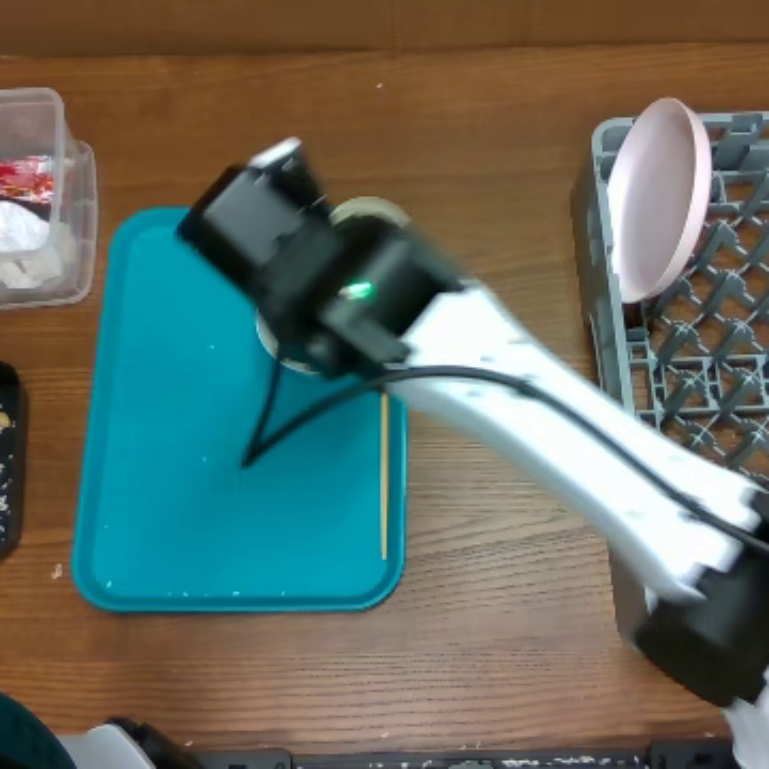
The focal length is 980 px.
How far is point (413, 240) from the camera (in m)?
0.517
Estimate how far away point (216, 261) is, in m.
0.564
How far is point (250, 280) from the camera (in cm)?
56.3
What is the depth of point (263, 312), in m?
0.672
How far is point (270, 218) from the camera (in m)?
0.541
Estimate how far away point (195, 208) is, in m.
0.541
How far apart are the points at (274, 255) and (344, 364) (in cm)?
7.9
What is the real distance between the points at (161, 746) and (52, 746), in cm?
23.7
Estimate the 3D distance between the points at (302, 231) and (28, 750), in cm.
29.5
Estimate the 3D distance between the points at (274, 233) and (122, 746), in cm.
37.2
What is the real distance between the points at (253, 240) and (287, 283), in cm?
3.0
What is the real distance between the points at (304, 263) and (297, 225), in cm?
2.2
